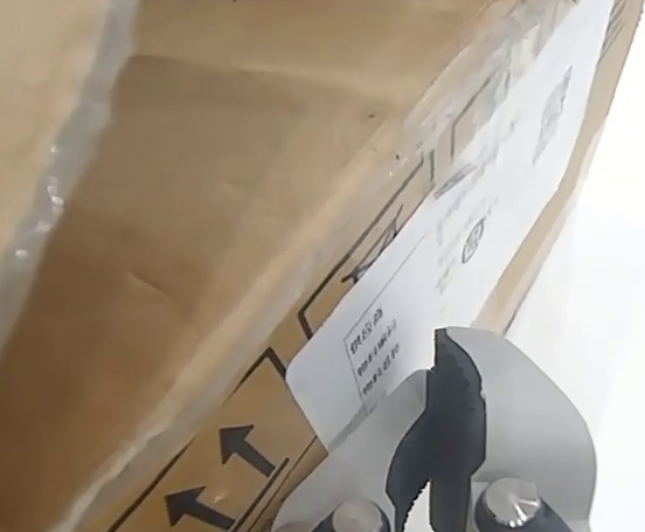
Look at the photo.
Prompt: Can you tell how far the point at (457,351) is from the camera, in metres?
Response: 0.103 m

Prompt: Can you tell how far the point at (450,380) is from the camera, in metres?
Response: 0.103 m

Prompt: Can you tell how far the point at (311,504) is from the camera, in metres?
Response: 0.090 m

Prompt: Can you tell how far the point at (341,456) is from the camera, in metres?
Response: 0.098 m

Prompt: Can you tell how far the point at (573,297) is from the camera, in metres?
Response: 0.236 m

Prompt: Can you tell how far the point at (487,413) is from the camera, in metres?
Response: 0.090 m

